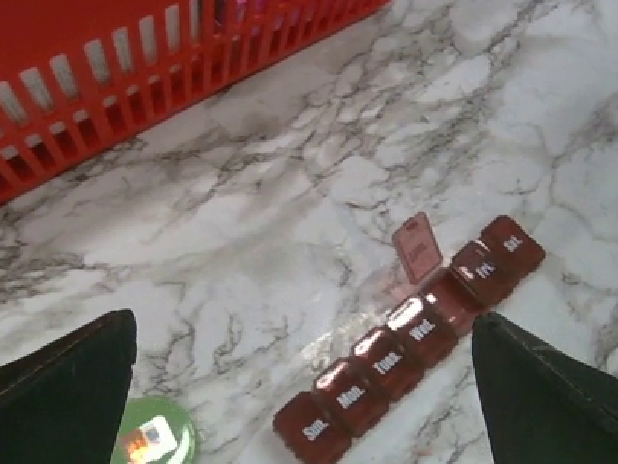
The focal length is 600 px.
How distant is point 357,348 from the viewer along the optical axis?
1.097ft

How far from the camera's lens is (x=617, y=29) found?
1.634ft

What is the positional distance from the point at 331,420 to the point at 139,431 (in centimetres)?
10.0

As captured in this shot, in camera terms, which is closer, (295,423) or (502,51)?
(295,423)

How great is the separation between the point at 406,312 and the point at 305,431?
0.293 ft

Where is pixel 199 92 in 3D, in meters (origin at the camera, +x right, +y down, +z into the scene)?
(-0.072, -0.092, 0.400)

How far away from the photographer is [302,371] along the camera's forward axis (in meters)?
0.348

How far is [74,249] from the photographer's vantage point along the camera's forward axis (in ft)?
1.196

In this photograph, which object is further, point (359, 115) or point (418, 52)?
point (418, 52)

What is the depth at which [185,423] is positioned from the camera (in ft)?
1.026

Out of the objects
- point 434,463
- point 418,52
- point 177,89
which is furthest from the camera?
point 418,52

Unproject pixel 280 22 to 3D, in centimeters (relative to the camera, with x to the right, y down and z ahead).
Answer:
(-1.9, -13.6, 39.3)

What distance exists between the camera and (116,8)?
0.287 m

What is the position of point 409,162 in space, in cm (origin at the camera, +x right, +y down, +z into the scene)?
(7.1, -4.8, 41.8)

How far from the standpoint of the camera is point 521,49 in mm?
476

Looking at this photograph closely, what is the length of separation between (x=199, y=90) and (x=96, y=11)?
12.1 cm

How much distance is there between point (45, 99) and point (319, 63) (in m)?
0.204

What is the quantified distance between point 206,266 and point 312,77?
165mm

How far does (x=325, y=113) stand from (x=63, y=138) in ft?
0.574

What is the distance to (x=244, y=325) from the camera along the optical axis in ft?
1.169

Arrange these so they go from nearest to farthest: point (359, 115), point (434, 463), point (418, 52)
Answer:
1. point (434, 463)
2. point (359, 115)
3. point (418, 52)

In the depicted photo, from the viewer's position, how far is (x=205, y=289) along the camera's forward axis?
0.363 m

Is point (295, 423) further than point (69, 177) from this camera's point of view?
No
